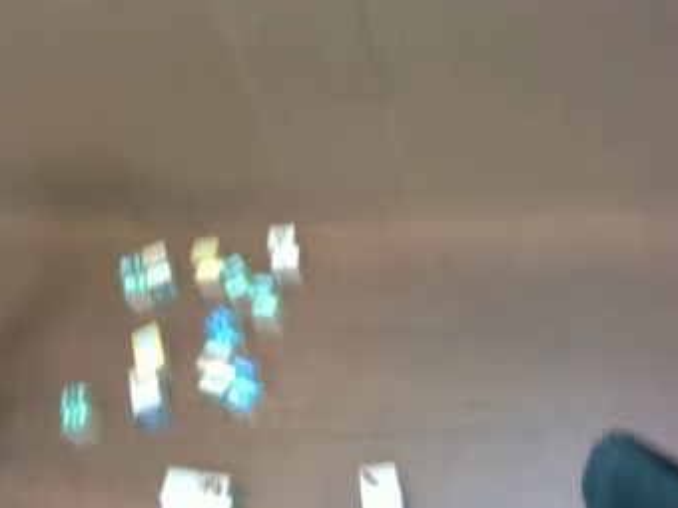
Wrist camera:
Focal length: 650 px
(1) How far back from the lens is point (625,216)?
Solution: Around 69 cm.
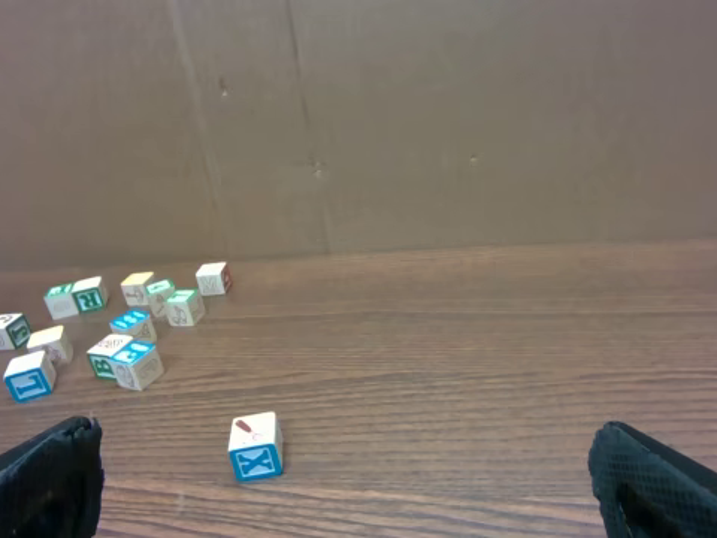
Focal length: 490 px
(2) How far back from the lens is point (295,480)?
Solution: Around 32 cm.
